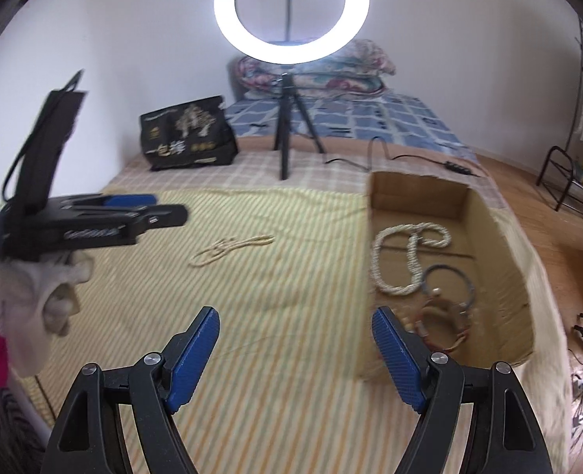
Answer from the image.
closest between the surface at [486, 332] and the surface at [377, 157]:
surface at [486, 332]
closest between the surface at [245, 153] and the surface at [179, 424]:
surface at [179, 424]
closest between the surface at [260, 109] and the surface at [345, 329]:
surface at [345, 329]
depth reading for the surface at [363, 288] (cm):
25
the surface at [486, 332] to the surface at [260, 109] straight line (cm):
103
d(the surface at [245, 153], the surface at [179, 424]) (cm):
52
